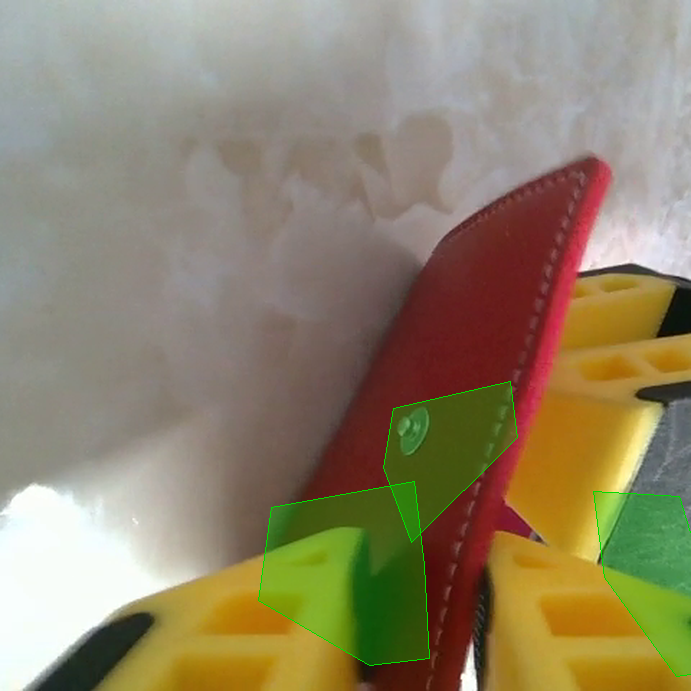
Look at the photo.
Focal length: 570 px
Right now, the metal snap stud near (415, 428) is 2.5 centimeters from the gripper tips.
